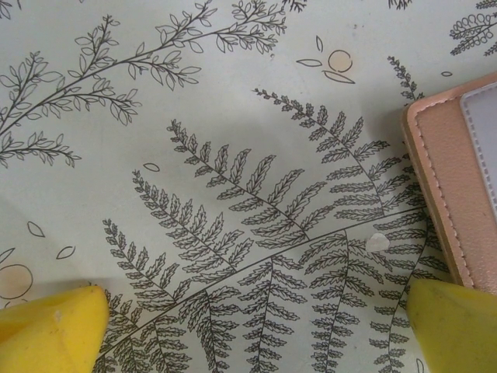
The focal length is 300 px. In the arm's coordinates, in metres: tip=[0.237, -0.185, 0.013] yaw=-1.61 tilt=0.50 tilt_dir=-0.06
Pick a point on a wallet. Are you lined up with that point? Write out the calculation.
Wallet: at (449, 126)
Where the gripper would land: (256, 296)
Offset right in the image ≈ 0.055 m
Offset up in the image ≈ 0.049 m
Image right, in the arm's axes = (cos(yaw), sin(yaw)) = (cos(-1.61), sin(-1.61)) = (-0.039, -0.999)
Image up, in the arm's axes = (-sin(yaw), cos(yaw)) = (0.999, -0.039)
Move = offset right * image right + offset up * image up = 0.055 * (-0.039, -0.999) + 0.049 * (0.999, -0.039) = (0.047, -0.057) m
Goal = tip + move = (0.237, -0.185) + (0.047, -0.057) = (0.284, -0.242) m
Distance to move = sqrt(0.047^2 + (-0.057)^2) = 0.074 m
Lined up (within 0.02 m)? 0.074 >= 0.02, so no
